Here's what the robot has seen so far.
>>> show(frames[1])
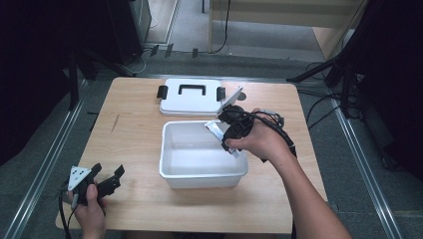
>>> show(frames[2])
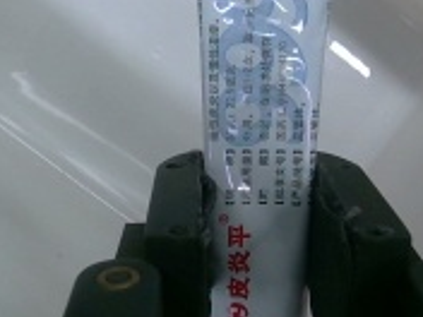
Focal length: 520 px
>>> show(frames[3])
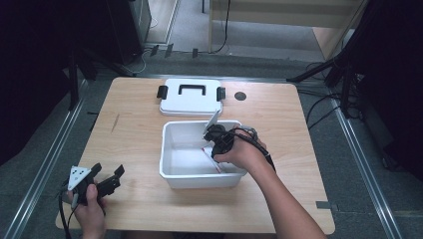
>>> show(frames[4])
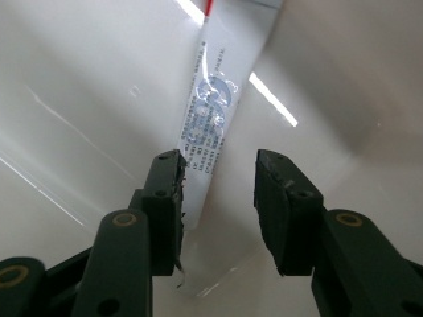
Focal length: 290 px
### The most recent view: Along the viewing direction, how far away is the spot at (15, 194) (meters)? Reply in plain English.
Seen from the camera, the spot at (15, 194) lies at a depth of 0.149 metres.

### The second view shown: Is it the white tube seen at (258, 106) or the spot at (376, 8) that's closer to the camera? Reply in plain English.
When the white tube seen at (258, 106) and the spot at (376, 8) are compared by distance to the camera, the closer is the white tube seen at (258, 106).

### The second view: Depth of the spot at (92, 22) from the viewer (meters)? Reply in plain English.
Measured from the camera, the spot at (92, 22) is 0.246 metres away.

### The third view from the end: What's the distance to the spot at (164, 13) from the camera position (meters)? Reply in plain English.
The estimated depth of the spot at (164, 13) from the camera is 0.241 metres.

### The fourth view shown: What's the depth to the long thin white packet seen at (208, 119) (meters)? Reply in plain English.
The range from the camera to the long thin white packet seen at (208, 119) is 0.138 metres.

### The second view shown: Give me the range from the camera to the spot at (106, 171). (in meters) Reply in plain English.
The camera sees the spot at (106, 171) at a depth of 0.254 metres.

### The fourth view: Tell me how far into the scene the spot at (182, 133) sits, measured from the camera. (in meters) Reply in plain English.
The spot at (182, 133) appears at a camera distance of 0.140 metres.

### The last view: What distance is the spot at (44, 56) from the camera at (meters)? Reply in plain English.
From the lens, the spot at (44, 56) is about 0.134 metres away.

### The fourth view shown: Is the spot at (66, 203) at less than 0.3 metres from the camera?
Yes.

